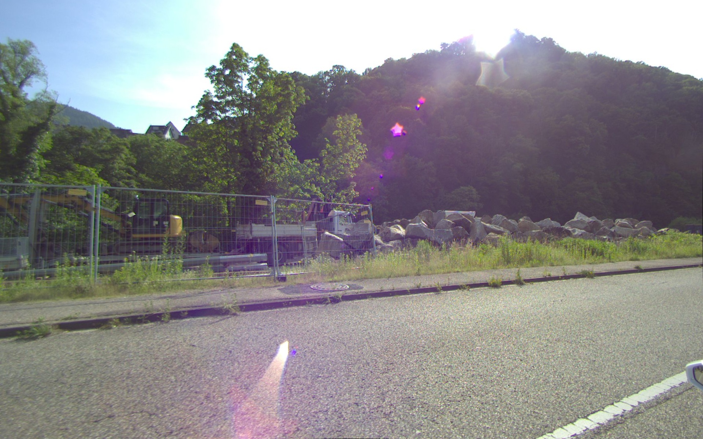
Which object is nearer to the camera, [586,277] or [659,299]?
[659,299]

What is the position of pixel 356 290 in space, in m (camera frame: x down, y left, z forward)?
(1.26, -0.05, 6.91)

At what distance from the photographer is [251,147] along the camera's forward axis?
1067 inches

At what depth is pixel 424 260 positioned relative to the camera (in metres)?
11.0

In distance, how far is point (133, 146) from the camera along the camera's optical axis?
64483 mm

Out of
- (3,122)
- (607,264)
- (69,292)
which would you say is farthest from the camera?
(3,122)

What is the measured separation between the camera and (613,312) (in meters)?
6.02

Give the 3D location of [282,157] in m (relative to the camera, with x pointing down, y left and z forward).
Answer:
(-4.79, 5.48, 27.58)

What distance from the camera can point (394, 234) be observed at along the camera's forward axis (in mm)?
13711

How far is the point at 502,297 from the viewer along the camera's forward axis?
7.12 meters

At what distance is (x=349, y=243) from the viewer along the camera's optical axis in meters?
13.8

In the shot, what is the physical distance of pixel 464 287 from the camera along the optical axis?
7867mm

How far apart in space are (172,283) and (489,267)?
27.2 feet

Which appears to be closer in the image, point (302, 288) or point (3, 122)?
point (302, 288)

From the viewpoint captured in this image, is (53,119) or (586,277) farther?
(53,119)

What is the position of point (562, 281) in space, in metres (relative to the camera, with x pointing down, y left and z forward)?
(1.43, -5.23, 9.05)

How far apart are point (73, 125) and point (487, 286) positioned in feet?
211

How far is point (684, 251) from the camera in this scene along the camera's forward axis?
16.9 m

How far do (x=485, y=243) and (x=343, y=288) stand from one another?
8627mm

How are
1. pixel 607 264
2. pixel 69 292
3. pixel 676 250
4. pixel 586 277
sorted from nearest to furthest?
pixel 69 292 < pixel 586 277 < pixel 607 264 < pixel 676 250

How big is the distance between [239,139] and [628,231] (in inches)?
1035

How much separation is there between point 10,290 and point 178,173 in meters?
22.8

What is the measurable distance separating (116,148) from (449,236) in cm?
5466
